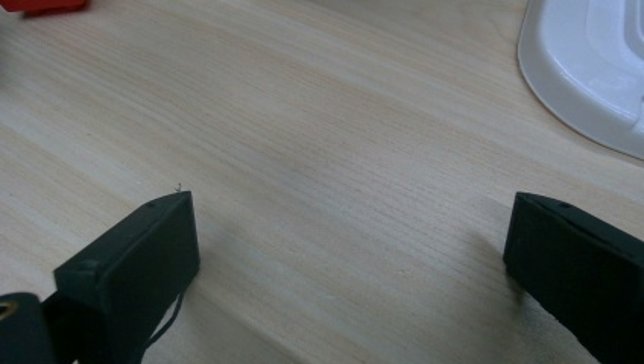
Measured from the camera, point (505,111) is 123 mm away.
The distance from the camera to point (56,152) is 114 mm.
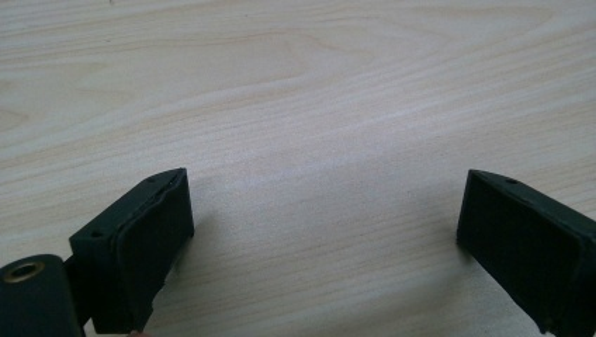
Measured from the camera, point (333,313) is 92 mm away.
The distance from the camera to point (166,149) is 117 mm.
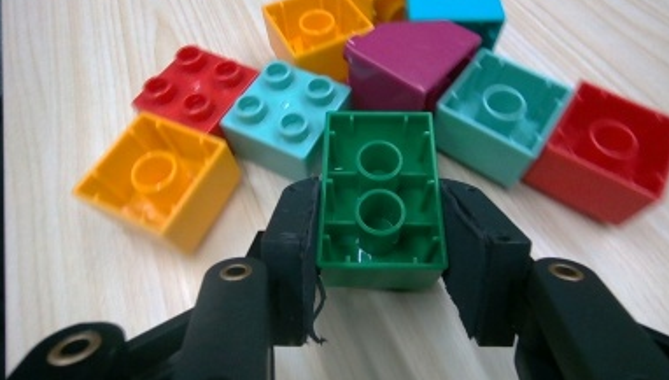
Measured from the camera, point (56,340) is 55 mm away.
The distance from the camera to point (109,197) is 114 mm.
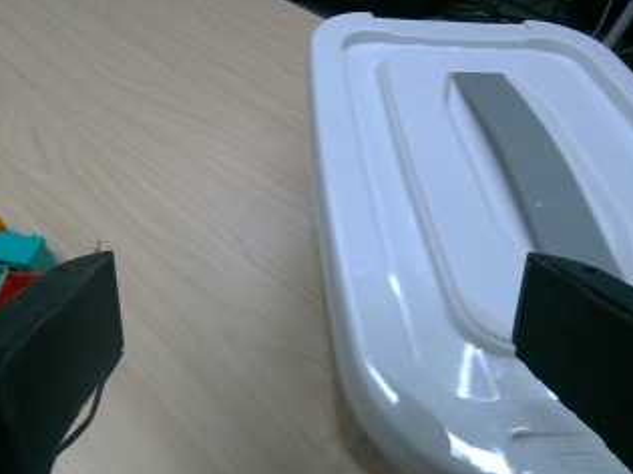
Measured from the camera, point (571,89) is 241 mm away.
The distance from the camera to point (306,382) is 252 mm.
